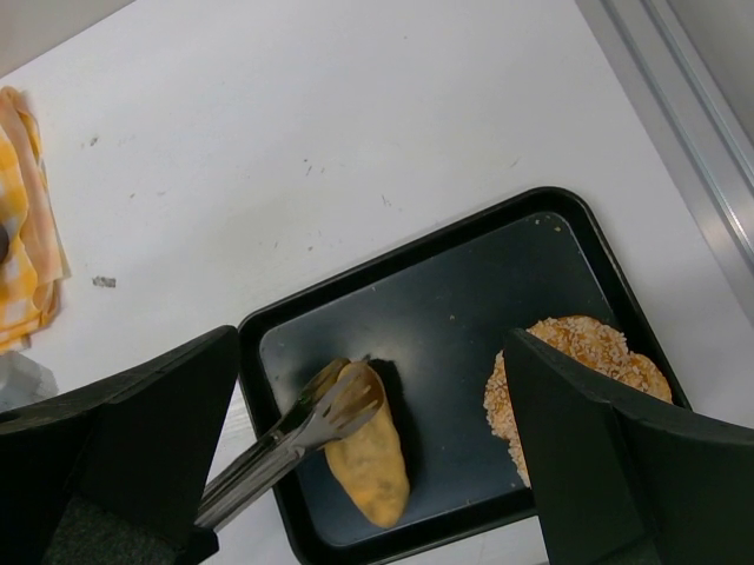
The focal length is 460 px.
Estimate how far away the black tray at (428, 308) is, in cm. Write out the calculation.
Physical size ≈ 24.0 cm
Opposite edges: (389, 252), (511, 521)
Size in the image = √((511 - 389)² + (521 - 252)²) = 295 px
Depth = focal length · physical size / size in the image = 460 · 24.0 / 295 = 37.4 cm
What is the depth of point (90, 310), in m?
0.50
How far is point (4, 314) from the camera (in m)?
0.50
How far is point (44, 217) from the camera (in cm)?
52.1
